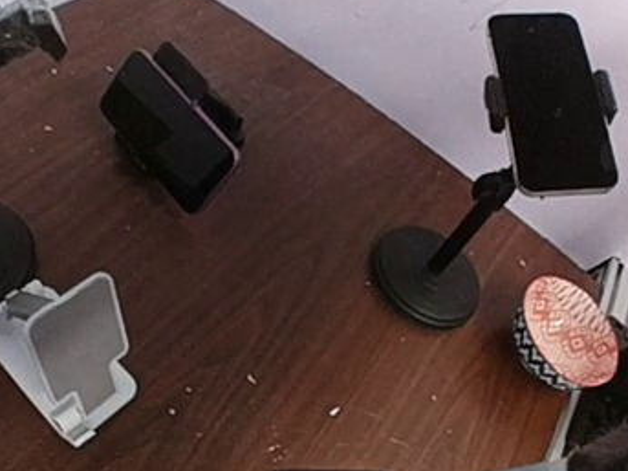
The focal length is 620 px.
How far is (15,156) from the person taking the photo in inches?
19.62

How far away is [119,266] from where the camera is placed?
18.51 inches

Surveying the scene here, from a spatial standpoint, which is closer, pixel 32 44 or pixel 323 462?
pixel 32 44

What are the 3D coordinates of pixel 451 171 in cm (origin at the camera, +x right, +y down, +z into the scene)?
(16.0, -7.7, 71.0)

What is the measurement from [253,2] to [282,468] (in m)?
0.638

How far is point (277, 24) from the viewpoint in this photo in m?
0.818

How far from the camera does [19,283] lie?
0.411m

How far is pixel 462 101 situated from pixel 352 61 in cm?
15.5

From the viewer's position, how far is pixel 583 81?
1.284 ft

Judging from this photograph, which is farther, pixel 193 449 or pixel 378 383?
pixel 378 383

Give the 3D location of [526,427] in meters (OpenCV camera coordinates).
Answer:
(0.192, 0.171, 0.512)

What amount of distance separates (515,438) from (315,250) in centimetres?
24.6

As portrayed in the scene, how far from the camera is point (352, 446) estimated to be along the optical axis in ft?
1.456

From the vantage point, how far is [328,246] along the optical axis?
563 millimetres

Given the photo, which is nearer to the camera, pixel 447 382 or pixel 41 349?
pixel 41 349

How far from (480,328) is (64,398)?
15.04 inches

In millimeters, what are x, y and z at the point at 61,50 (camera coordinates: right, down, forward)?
(-116, -87, 260)

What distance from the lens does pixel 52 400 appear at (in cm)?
34.2

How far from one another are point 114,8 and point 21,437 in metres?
0.519

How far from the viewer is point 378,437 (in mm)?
456

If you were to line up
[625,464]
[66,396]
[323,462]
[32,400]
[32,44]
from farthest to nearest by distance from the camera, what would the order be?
[323,462] > [32,400] > [66,396] > [32,44] > [625,464]

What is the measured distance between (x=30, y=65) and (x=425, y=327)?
47.1cm

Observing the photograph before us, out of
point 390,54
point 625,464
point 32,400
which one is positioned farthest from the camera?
point 390,54
